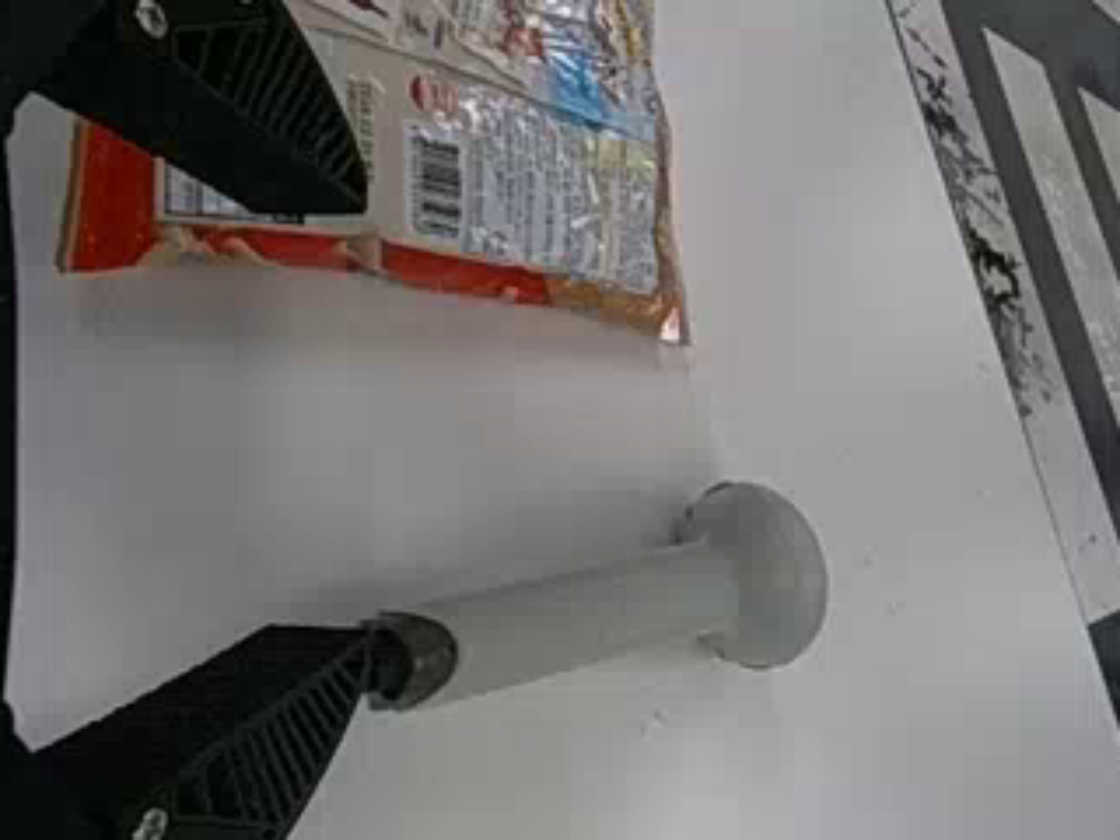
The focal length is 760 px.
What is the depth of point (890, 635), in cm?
39.2
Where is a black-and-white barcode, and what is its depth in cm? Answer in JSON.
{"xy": [435, 166], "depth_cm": 24.7}
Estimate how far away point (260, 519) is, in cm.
22.7
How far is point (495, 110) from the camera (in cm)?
26.4
